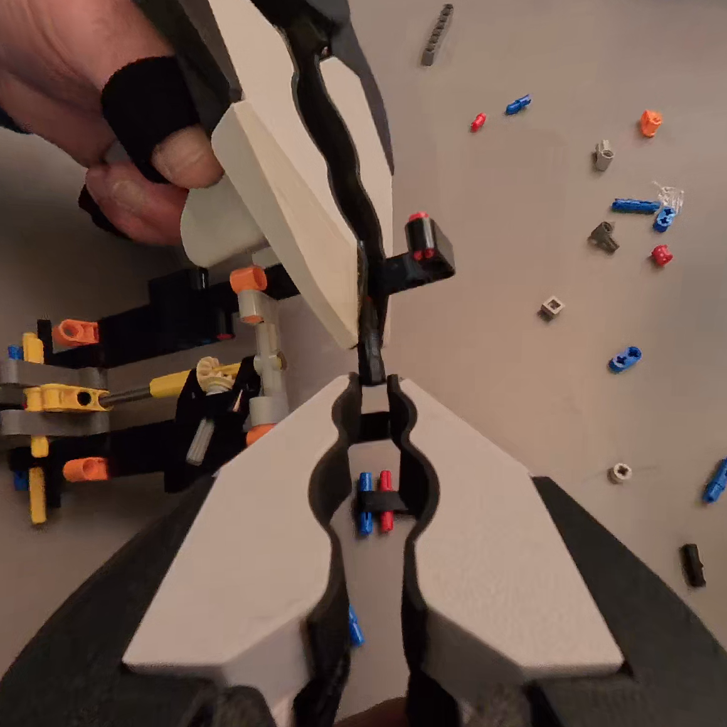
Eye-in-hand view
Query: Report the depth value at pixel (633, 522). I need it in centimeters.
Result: 19.4 cm
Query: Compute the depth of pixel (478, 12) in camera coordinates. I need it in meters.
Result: 0.378 m
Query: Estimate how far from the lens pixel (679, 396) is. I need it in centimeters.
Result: 22.5 cm
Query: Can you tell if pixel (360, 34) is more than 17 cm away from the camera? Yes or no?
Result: yes
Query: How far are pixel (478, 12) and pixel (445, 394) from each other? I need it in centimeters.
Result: 29.6 cm
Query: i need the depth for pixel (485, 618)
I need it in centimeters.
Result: 6.4 cm
